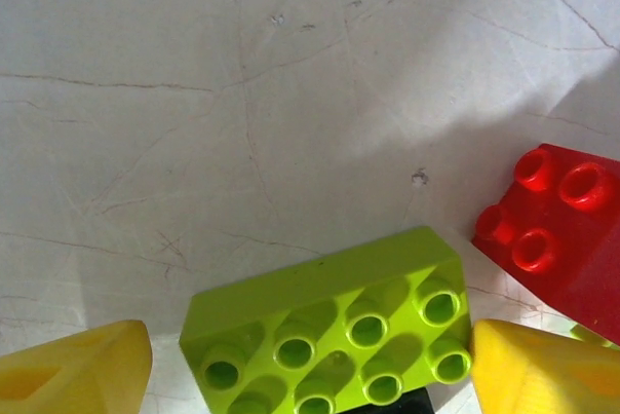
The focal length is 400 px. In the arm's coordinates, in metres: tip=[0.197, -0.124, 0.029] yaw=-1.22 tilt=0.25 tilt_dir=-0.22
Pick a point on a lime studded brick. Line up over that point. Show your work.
Lime studded brick: at (333, 338)
Where the gripper would land: (308, 342)
Offset right in the image ≈ 0.005 m
Offset up in the image ≈ 0.004 m
Image right, in the arm's axes = (cos(yaw), sin(yaw)) = (cos(-1.22), sin(-1.22)) = (0.344, -0.939)
Image up, in the arm's axes = (-sin(yaw), cos(yaw)) = (0.939, 0.344)
Move = offset right × image right + offset up × image up = 0.005 × (0.344, -0.939) + 0.004 × (0.939, 0.344) = (0.005, -0.003) m
Goal = tip + move = (0.197, -0.124) + (0.005, -0.003) = (0.202, -0.127) m
Length of the move = √(0.005² + (-0.003)²) = 0.006 m
Already lined up (within 0.02 m)? 0.006 < 0.02, so yes
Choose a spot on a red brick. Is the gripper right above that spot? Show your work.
Red brick: at (568, 240)
Where the gripper would land: (308, 342)
Offset right in the image ≈ 0.051 m
Offset up in the image ≈ 0.027 m
Image right, in the arm's axes = (cos(yaw), sin(yaw)) = (cos(-1.22), sin(-1.22)) = (0.344, -0.939)
Image up, in the arm's axes = (-sin(yaw), cos(yaw)) = (0.939, 0.344)
Move = offset right × image right + offset up × image up = 0.051 × (0.344, -0.939) + 0.027 × (0.939, 0.344) = (0.043, -0.039) m
Goal = tip + move = (0.197, -0.124) + (0.043, -0.039) = (0.240, -0.163) m
Length of the move = √(0.043² + (-0.039)²) = 0.058 m
Lined up (within 0.02 m)? 0.058 ≥ 0.02, so no
